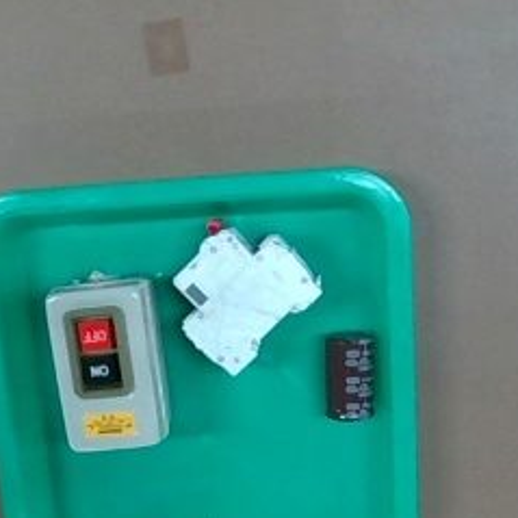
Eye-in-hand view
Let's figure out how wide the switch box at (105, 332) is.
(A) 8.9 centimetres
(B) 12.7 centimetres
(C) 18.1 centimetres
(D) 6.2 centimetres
(D) 6.2 centimetres
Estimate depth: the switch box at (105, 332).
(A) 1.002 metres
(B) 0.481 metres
(B) 0.481 metres
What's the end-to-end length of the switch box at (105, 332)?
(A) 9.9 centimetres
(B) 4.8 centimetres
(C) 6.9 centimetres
(A) 9.9 centimetres
